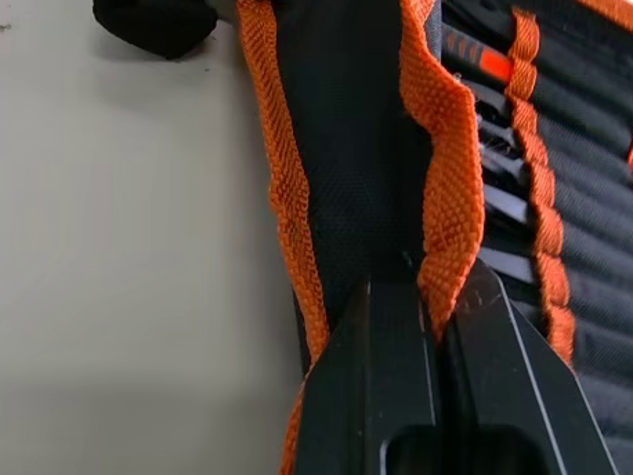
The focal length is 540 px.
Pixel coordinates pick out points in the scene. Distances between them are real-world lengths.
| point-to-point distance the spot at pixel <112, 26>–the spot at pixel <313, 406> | 92mm |
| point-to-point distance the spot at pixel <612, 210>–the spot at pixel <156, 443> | 157mm |
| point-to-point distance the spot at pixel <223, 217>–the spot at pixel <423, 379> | 60mm |
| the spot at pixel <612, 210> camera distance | 174mm |
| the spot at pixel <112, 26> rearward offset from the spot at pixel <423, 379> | 53mm |
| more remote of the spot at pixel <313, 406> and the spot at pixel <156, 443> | the spot at pixel <156, 443> |
